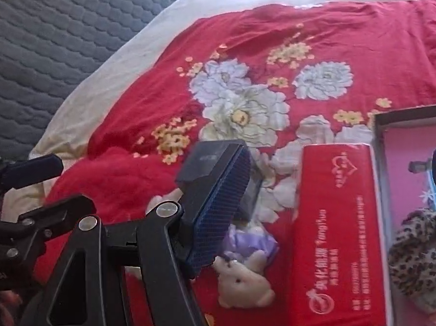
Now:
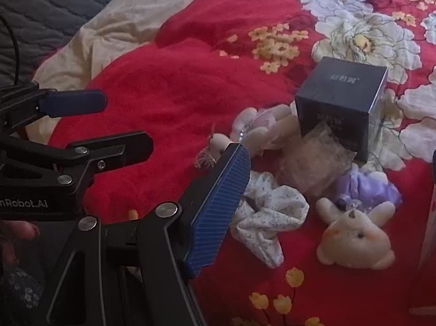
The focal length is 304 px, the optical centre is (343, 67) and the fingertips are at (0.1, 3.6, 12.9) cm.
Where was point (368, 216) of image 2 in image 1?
[244, 264]
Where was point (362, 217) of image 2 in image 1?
[238, 266]
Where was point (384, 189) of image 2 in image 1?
[258, 241]
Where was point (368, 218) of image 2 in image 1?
[243, 266]
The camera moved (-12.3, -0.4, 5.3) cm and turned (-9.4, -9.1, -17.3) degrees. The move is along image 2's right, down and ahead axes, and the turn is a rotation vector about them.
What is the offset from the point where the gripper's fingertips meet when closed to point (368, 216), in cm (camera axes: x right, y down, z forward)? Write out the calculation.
Same point in image 1: (244, 264)
Lens distortion: too large to triangulate
Depth ≈ 23.0 cm
Right of the camera ≈ 2.1 cm
Down from the camera ≈ 12.4 cm
Offset = (right, down, depth) - fingertips = (2.1, 12.4, 23.0) - (0.1, 3.6, 12.9) = (2.0, 8.8, 10.1) cm
Between the fingers? no
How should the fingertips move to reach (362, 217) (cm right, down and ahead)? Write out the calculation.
Same point in image 1: (238, 266)
Lens distortion: too large to triangulate
Depth ≈ 22.1 cm
Right of the camera ≈ 1.5 cm
Down from the camera ≈ 11.9 cm
Offset = (right, down, depth) - fingertips = (1.5, 11.9, 22.1) - (0.1, 3.6, 12.9) = (1.4, 8.3, 9.2) cm
Between the fingers? no
